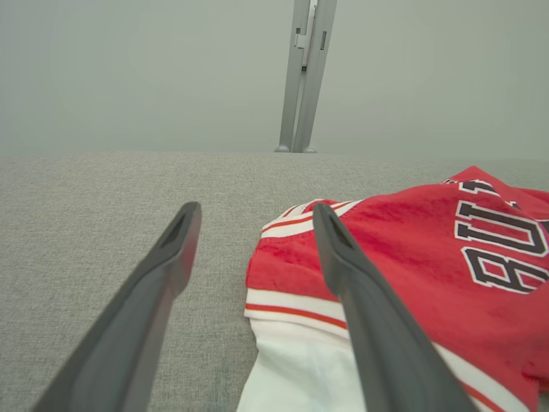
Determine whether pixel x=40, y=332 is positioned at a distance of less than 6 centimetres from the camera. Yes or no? no
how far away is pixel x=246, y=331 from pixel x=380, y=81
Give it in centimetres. The distance is about 64.1 centimetres.
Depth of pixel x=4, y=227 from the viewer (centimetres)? About 21.8 centimetres.
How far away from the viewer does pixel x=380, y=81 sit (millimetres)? Depth: 640 millimetres.
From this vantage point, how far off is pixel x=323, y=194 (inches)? Roughly 12.0 inches from the viewpoint.
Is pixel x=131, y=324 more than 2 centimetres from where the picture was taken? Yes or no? yes
